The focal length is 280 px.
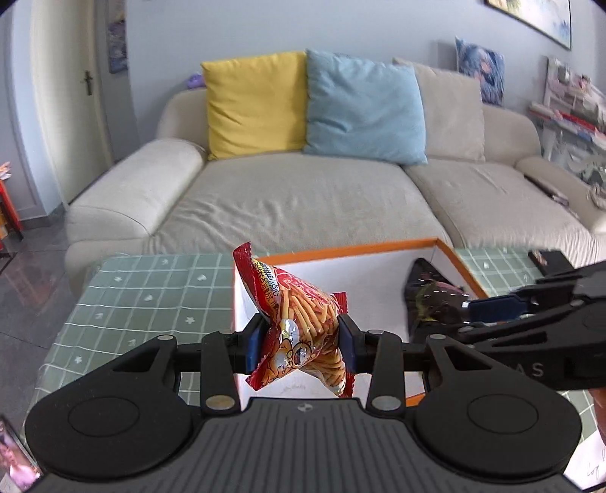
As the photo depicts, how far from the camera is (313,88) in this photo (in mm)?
882

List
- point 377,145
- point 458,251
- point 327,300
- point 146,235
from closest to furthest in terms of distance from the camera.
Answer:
point 327,300 → point 458,251 → point 146,235 → point 377,145

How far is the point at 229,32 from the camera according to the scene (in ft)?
3.215

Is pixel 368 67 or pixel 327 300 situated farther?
pixel 368 67

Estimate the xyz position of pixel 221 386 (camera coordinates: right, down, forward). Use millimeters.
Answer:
(-22, 35, 67)

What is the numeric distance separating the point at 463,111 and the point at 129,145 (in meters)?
2.632

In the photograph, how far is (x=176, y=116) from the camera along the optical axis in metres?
1.028

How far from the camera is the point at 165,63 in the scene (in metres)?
1.034

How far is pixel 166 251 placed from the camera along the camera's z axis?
0.579 meters

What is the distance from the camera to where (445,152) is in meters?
0.978

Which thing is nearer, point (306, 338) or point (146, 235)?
point (306, 338)

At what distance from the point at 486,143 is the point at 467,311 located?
1283 mm

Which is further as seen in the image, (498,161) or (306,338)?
(498,161)

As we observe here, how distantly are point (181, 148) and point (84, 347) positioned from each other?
2.726 feet

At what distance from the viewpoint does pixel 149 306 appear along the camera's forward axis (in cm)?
42.7

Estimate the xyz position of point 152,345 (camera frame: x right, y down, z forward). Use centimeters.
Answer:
(-5.3, 3.2, 8.4)

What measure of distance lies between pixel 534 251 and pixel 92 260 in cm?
110.5

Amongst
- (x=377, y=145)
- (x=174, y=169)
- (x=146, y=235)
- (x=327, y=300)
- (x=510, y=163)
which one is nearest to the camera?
(x=327, y=300)

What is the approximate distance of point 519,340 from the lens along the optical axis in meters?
0.088

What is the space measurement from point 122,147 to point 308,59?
2211 mm

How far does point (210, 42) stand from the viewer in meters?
1.003

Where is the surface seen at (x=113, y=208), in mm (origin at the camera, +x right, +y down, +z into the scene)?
(-491, -117, 603)

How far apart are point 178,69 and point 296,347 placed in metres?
1.462
